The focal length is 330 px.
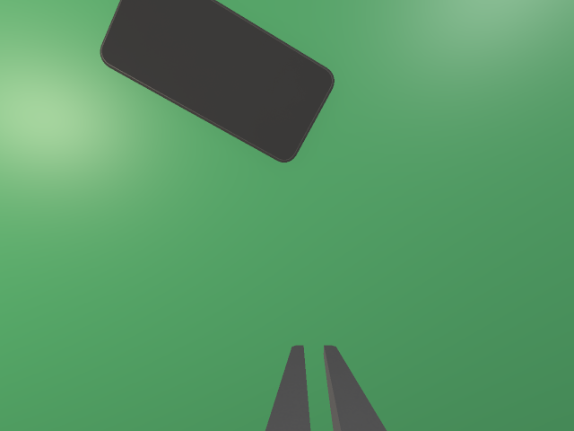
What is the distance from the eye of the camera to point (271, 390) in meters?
0.275

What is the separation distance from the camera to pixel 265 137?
22.7cm

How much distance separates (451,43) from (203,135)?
0.183 metres

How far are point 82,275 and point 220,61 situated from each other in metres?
0.186

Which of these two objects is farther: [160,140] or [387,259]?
[387,259]

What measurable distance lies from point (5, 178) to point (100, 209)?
0.222 ft

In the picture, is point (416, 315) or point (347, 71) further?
point (416, 315)

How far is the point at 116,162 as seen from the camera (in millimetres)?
235

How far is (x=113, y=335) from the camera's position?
261 mm

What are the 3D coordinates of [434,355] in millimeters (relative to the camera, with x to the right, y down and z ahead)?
(122, 115, 274)

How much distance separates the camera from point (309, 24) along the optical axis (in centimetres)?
22.2

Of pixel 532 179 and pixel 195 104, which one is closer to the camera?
pixel 195 104

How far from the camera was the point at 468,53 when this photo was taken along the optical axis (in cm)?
22.9

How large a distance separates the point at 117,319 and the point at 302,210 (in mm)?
168

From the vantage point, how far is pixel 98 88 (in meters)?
0.225

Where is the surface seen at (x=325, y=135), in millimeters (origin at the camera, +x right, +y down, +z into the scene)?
(27, -57, 236)

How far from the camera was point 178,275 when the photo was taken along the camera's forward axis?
0.829 ft
